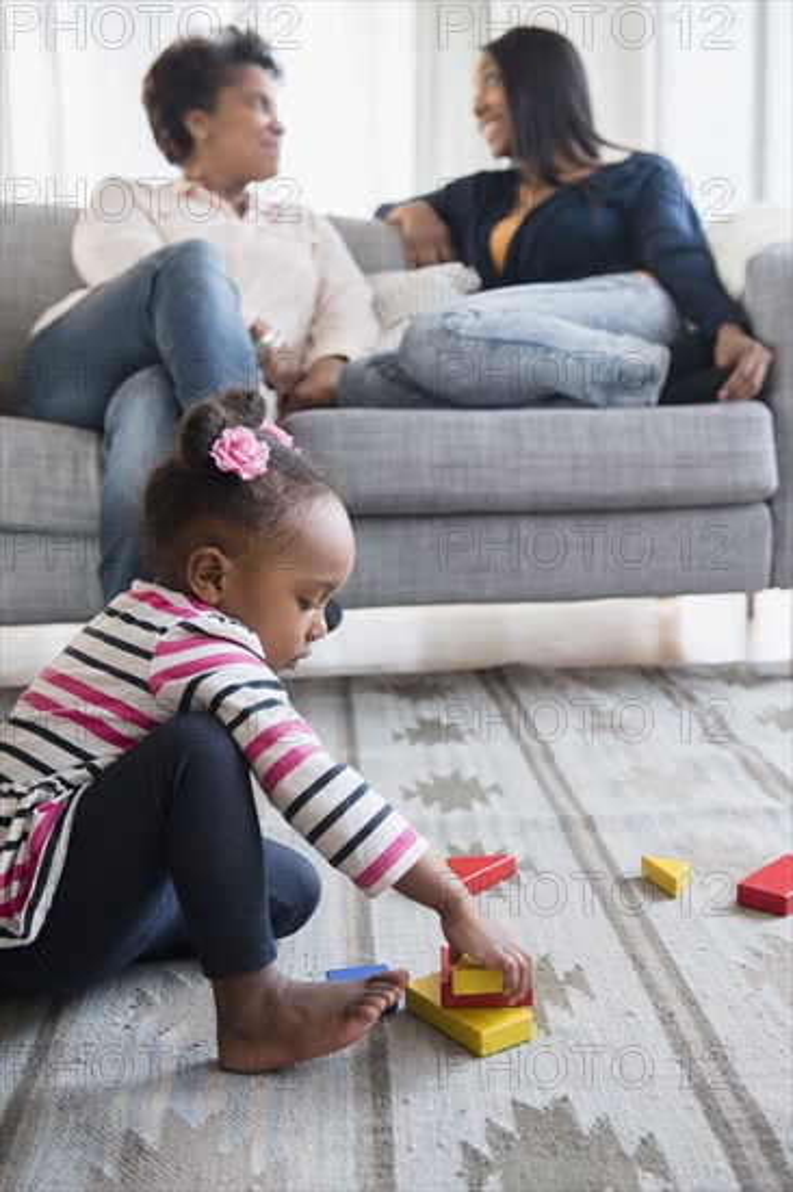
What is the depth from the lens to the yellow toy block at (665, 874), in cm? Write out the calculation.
Edge pixels: (640, 872), (690, 872)
Actual size across the view ~ 4.5 cm
Apparent size = 690 - 640 = 50 px
Focal length ~ 1340 px
Distance from the camera = focal length * actual size / apparent size = 1340 * 4.5 / 50 = 120.6 cm
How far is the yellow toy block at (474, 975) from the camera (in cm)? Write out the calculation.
Edge pixels: (450, 978), (503, 978)
Actual size across the view ~ 3.7 cm
Apparent size = 503 - 450 = 53 px
Distance from the camera = focal length * actual size / apparent size = 1340 * 3.7 / 53 = 93.5 cm
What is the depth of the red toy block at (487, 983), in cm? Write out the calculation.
Edge pixels: (440, 987), (532, 987)
Actual size across the view ~ 6.6 cm
Apparent size = 532 - 440 = 92 px
Distance from the camera = focal length * actual size / apparent size = 1340 * 6.6 / 92 = 96.1 cm
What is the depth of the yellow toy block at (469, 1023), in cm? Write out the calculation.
Edge pixels: (405, 991), (532, 1038)
Actual size across the view ~ 9.6 cm
Apparent size = sqrt((532 - 405)**2 + (1038 - 991)**2) = 135 px
Distance from the camera = focal length * actual size / apparent size = 1340 * 9.6 / 135 = 95.3 cm
